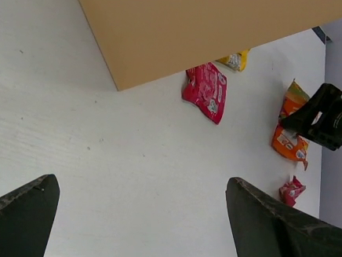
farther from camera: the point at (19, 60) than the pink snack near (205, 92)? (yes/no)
No

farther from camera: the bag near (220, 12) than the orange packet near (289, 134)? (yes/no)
No

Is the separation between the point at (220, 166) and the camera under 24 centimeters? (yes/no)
No

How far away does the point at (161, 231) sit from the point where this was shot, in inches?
Looks like 16.1 inches.

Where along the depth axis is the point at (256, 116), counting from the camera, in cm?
Estimated at 60.8 centimeters.

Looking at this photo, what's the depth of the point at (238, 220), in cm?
I'd say 12.8 centimeters.

